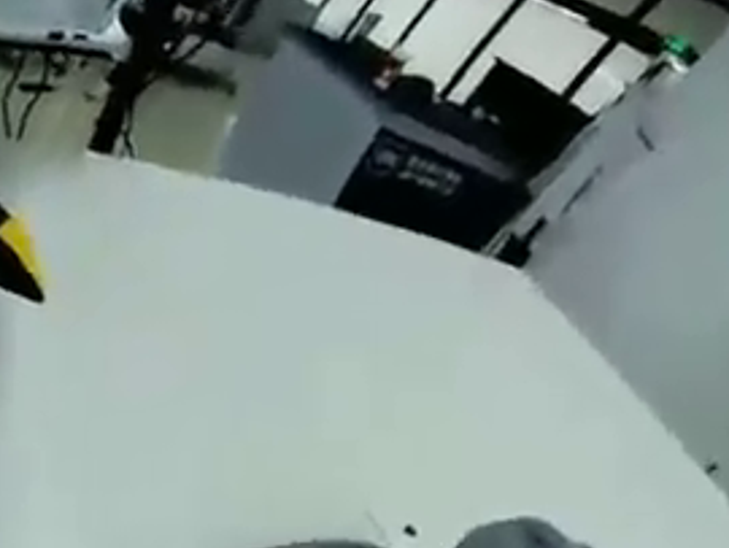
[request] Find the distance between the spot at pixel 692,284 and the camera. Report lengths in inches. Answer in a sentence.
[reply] From where the picture was taken, the spot at pixel 692,284 is about 86.9 in away.
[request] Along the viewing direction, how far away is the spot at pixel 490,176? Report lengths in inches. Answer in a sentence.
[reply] The spot at pixel 490,176 is at a depth of 96.8 in.
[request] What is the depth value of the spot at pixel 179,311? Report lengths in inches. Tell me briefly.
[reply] The depth at the spot at pixel 179,311 is 16.5 in.
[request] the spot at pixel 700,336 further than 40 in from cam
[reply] Yes
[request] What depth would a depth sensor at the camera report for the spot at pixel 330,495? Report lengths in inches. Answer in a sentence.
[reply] Measured from the camera, the spot at pixel 330,495 is 13.2 in away.
